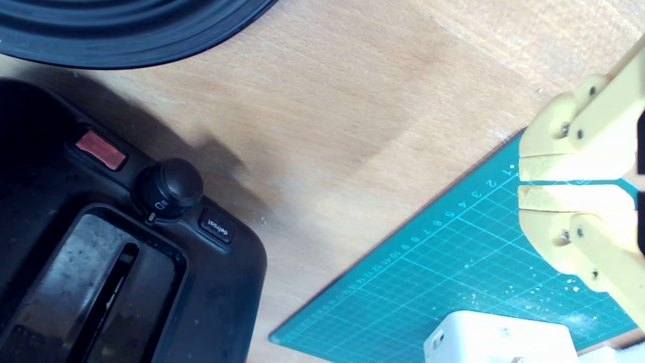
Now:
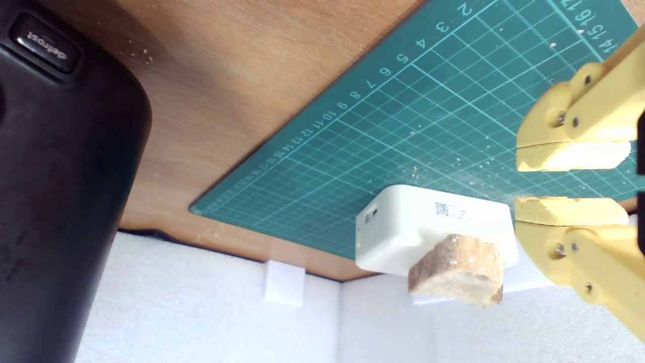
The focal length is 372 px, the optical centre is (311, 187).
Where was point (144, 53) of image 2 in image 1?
[261, 219]
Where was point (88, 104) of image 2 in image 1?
[237, 262]
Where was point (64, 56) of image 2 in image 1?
[226, 233]
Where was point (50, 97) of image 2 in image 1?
[219, 260]
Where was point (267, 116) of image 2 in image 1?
[345, 256]
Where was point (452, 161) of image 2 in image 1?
[506, 288]
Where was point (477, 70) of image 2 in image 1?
[510, 220]
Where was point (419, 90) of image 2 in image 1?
[466, 234]
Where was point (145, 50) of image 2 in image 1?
[262, 217]
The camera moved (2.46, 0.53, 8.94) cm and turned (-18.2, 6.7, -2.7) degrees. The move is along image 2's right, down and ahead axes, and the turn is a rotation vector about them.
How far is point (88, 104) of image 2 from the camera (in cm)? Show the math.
Match in image 1: (237, 262)
Lens distortion: small
Corrected for the turn = (237, 262) rotated by (18.2, -6.7, 2.7) degrees = (191, 138)
Disparity in x = 191 − 88 = 103 px
Pixels from centre = 191 − 311 = -120 px
Depth = (focal length × move right − pixels from centre × move ahead) ÷ disparity = (372 × 2.46 − (-120) × 8.94) ÷ 103 = (915.12 − (-1072.8)) ÷ 103 = 1987.92 ÷ 103 = 19.3 cm
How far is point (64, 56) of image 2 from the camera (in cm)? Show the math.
Match in image 1: (226, 233)
Lens distortion: small
Corrected for the turn = (226, 233) rotated by (18.2, -6.7, 2.7) degrees = (178, 108)
Disparity in x = 178 − 64 = 114 px
Pixels from centre = 178 − 311 = -133 px
Depth = (focal length × move right − pixels from centre × move ahead) ÷ disparity = (372 × 2.46 − (-133) × 8.94) ÷ 114 = (915.12 − (-1189.02)) ÷ 114 = 2104.14 ÷ 114 = 18.5 cm
